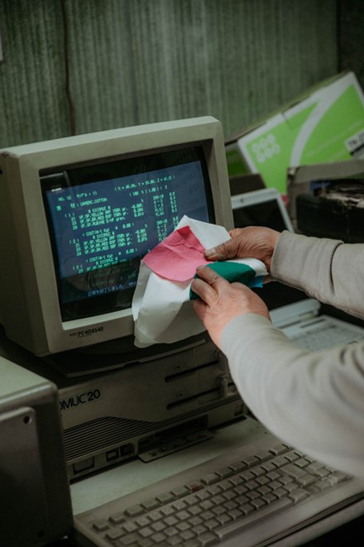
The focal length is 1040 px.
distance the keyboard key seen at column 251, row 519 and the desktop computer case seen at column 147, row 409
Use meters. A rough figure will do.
0.3

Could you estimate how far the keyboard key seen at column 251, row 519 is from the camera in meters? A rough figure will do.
1.5

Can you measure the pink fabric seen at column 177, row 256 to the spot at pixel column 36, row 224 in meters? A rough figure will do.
0.2

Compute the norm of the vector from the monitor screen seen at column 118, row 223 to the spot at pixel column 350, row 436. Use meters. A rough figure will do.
0.5

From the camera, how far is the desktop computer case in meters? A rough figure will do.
1.7

